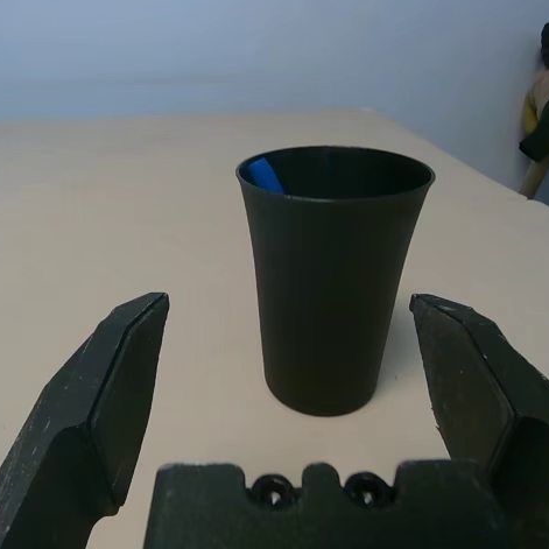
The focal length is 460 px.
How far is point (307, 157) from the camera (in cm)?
23.7
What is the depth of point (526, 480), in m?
0.078
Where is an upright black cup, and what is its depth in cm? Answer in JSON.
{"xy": [330, 282], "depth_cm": 19.2}
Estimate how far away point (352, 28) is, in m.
1.175
